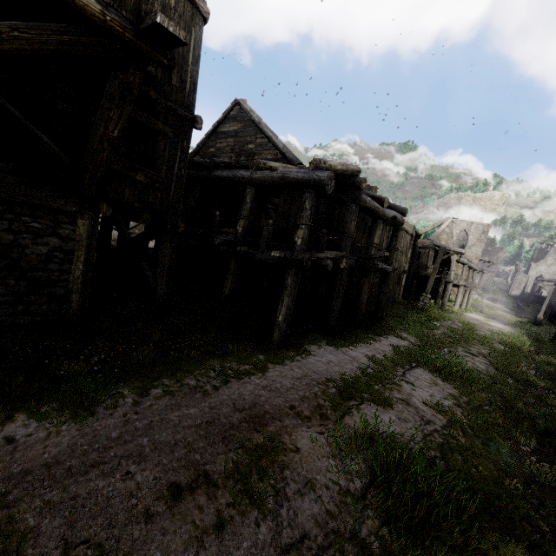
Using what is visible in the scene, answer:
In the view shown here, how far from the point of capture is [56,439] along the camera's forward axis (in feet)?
11.1

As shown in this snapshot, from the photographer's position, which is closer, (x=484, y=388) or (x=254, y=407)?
(x=254, y=407)

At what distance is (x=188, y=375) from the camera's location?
5.31 meters

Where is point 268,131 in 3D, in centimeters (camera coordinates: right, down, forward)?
(-42, -617, 1171)

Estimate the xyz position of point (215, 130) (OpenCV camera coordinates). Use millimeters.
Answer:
(-3163, -7498, 14156)

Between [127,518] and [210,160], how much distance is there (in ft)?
33.9

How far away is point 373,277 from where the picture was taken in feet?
56.2

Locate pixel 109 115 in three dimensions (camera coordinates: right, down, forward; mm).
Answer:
(-2948, -2856, 4875)

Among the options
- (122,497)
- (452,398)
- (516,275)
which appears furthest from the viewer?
(516,275)

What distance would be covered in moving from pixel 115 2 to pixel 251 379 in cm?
631

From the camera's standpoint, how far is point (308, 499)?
335 cm

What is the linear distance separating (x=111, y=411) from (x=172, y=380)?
1149 mm

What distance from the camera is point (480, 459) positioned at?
4773 millimetres

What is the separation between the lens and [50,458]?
313 cm

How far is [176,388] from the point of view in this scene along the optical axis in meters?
4.72

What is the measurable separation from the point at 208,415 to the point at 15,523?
7.25ft

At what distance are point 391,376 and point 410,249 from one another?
16686 mm

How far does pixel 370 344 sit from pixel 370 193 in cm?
602

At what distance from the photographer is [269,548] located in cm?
274

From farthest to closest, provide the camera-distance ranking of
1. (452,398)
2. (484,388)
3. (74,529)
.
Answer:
(484,388), (452,398), (74,529)

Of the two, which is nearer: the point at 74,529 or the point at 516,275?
the point at 74,529

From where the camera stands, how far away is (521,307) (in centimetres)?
4297

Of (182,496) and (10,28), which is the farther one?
(10,28)
